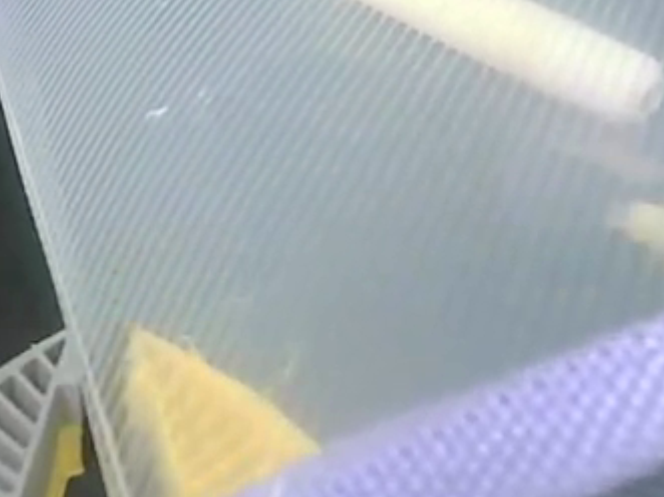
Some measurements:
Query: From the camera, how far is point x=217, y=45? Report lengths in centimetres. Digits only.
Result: 23.8
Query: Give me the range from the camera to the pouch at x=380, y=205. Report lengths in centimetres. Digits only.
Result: 21.9
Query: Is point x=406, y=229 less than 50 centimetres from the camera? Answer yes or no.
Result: yes
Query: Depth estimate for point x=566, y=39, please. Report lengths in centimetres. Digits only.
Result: 24.2
